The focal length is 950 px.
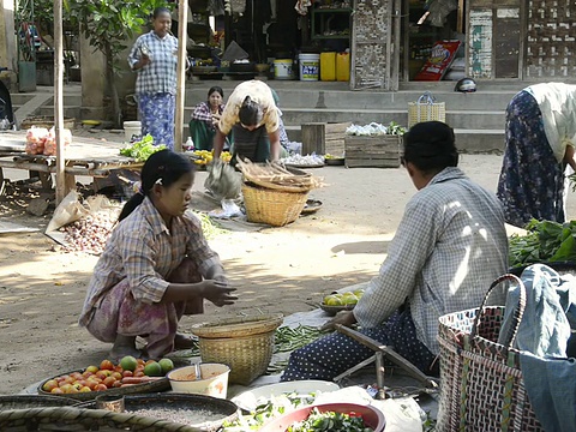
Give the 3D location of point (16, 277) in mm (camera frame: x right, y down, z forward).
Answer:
(-2146, 488, 7520)

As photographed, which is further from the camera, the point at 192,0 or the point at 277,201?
the point at 192,0

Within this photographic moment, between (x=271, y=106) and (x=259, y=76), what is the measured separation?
8162 millimetres

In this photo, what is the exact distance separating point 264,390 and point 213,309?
2.26 metres

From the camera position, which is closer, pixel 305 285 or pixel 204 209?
pixel 305 285

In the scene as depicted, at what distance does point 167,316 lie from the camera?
4.90 m

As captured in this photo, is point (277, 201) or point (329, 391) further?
point (277, 201)

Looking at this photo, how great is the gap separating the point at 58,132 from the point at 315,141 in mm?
5319

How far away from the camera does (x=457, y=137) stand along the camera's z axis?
1406 centimetres

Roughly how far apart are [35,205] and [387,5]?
8009 mm

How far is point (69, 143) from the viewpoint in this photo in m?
9.42

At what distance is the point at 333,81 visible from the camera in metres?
16.9

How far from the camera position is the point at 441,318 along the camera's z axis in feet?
11.2

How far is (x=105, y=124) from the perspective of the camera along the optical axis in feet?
51.8

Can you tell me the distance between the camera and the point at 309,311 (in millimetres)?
6103

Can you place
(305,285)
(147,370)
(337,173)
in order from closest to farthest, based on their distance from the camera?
(147,370) < (305,285) < (337,173)

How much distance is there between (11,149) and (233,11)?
28.2ft

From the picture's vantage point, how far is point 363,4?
1566cm

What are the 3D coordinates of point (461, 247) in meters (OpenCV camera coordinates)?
(0.74, 0.14, 4.07)

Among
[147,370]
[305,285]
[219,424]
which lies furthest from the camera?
[305,285]

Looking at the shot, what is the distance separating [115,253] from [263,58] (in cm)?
1415

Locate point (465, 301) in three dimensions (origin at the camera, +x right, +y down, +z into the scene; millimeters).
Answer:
(754, 365, 4073)

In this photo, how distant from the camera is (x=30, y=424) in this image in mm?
2759
